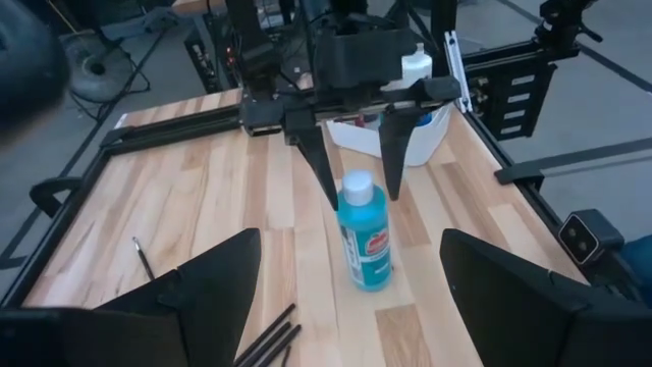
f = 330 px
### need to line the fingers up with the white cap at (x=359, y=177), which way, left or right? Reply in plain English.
To line up with the white cap at (x=359, y=177), the gripper must shift right.

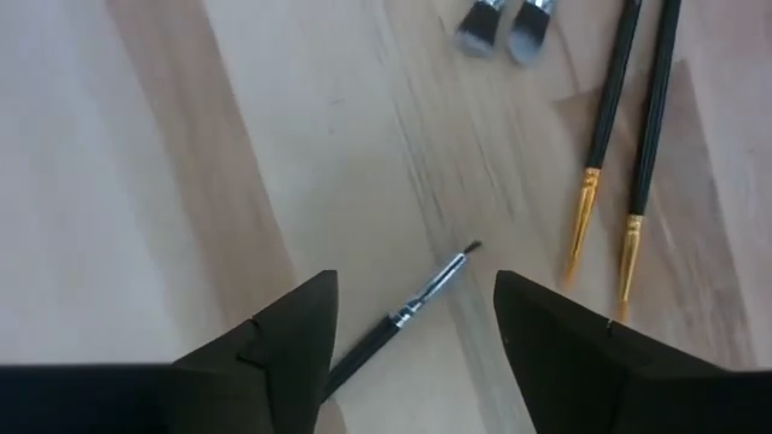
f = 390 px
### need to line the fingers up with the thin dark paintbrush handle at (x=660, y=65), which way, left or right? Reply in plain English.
To line up with the thin dark paintbrush handle at (x=660, y=65), the gripper must shift right.

